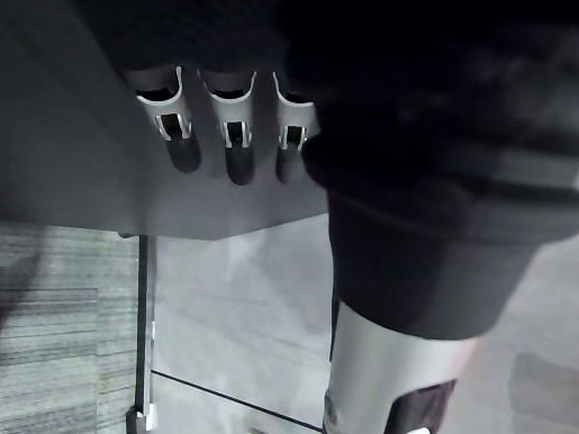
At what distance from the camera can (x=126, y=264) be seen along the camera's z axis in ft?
2.263

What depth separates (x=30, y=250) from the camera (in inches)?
23.03

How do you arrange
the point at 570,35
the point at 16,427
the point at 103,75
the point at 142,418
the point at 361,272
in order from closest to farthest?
the point at 570,35, the point at 361,272, the point at 103,75, the point at 16,427, the point at 142,418

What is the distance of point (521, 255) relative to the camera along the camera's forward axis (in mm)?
53

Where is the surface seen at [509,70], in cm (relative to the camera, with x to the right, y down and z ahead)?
(2.6, -1.7, 3.9)

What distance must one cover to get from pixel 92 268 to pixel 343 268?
702 millimetres

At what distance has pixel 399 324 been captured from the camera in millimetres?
61

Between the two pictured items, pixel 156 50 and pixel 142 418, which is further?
pixel 142 418

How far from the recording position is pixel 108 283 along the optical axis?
0.665m

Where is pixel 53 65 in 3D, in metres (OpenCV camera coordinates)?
(-0.083, -0.053, 0.124)

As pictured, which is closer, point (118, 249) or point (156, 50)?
point (156, 50)

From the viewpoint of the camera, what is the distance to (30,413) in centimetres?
56.5

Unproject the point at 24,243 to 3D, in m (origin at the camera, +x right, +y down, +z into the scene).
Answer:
(-0.440, 0.044, 0.578)

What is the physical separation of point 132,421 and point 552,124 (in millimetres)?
826

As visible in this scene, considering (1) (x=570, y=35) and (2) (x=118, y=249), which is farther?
(2) (x=118, y=249)

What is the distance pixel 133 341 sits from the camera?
68.7 cm

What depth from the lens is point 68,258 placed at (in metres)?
0.623

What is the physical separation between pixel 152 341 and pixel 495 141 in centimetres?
75.4

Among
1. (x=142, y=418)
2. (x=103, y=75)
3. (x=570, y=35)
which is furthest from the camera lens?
(x=142, y=418)

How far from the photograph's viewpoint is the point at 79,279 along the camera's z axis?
2.073 ft

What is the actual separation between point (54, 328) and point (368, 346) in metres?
0.698
